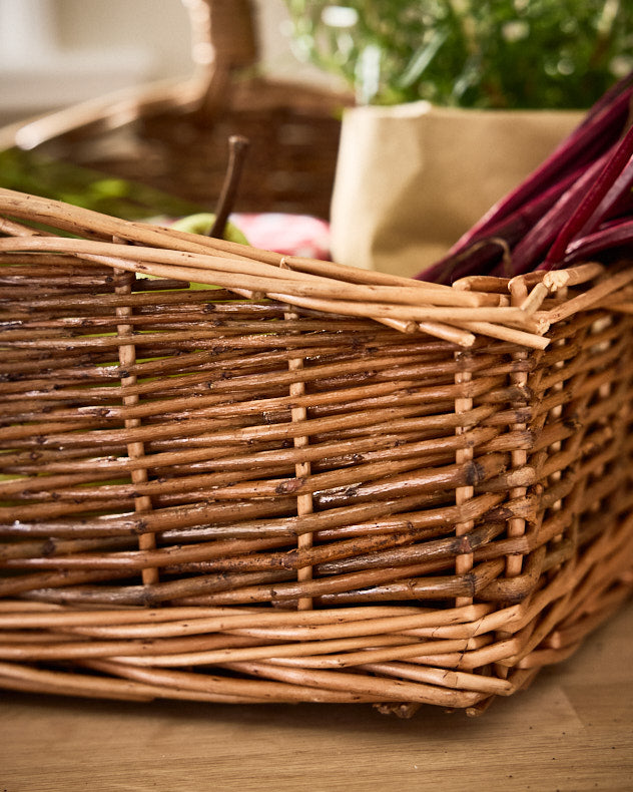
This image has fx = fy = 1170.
### Depth check: which is nearer the camera, the dark red stalk at x=496, y=232 or point x=554, y=11?
The dark red stalk at x=496, y=232.

### At what distance from the camera does point x=189, y=603 appear (millimeters)?
Somewhere near 436 mm.

### From this vantage point, how far off is point x=43, y=374 (millimeters)?
I'd say 429 mm.

### Estimate the real-world distance between the dark red stalk at x=496, y=232 and point x=43, y=374. Give it in millimeters.
I'd say 184 mm.

### Can you tell how far point x=38, y=506 is from the camera (millimeters)?
It's about 435 mm away.

